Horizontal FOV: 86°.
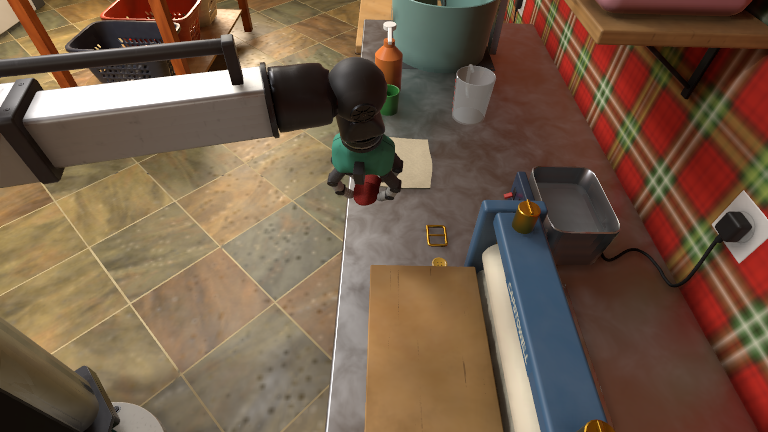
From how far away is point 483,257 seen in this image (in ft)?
2.034

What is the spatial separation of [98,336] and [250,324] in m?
0.585

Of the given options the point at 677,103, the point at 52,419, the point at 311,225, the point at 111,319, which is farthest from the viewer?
the point at 311,225

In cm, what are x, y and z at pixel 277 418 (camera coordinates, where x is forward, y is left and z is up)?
(143.5, 37.1, -70.5)

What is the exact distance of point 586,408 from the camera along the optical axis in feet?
1.275

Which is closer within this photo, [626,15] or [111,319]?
[626,15]

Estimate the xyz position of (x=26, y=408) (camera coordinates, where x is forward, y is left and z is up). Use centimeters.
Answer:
(106.0, 92.0, -49.5)

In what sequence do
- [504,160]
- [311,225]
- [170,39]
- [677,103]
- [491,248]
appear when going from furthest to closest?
[170,39]
[311,225]
[504,160]
[677,103]
[491,248]

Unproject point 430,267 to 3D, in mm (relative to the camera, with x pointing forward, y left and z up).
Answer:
(647, -73, -81)

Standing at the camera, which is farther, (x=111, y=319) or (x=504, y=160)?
(x=111, y=319)

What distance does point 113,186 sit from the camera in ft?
7.175

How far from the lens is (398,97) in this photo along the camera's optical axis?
109.9cm

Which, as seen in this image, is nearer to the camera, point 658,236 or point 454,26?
point 658,236

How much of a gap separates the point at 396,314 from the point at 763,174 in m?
0.580

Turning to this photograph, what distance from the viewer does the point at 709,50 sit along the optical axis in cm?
70.6

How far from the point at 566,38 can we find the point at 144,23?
2.508m

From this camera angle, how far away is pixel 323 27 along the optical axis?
139.96 inches

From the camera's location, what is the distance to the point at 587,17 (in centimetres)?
62.2

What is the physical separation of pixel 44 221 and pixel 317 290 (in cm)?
142.0

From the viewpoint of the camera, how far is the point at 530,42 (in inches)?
56.80

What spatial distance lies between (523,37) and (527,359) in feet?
4.423

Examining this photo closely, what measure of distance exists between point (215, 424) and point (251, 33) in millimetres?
3069

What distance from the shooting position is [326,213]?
2092 millimetres
